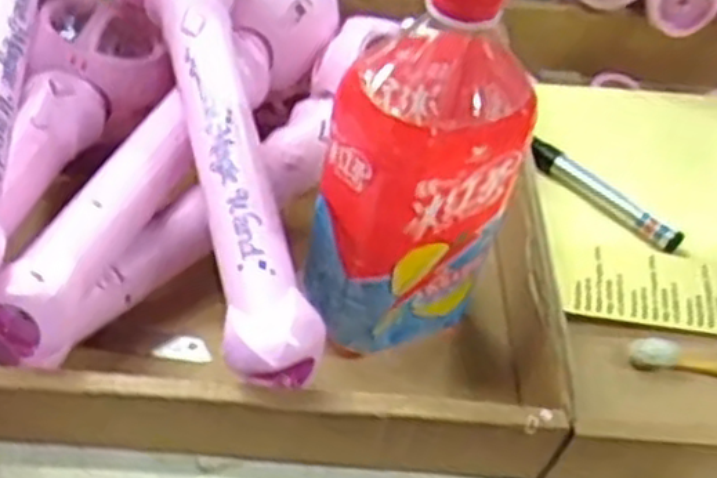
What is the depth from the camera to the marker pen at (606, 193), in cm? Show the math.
Edge pixels: (530, 148), (679, 249)
Real size parallel to the image plane: about 12.1 cm
Size in the image = sqrt((679 - 530)^2 + (249 - 148)^2) = 180 px
Focal length: about 930 px
Distance = focal length * real size / size in the image = 930 * 12.1 / 180 = 62.5 cm
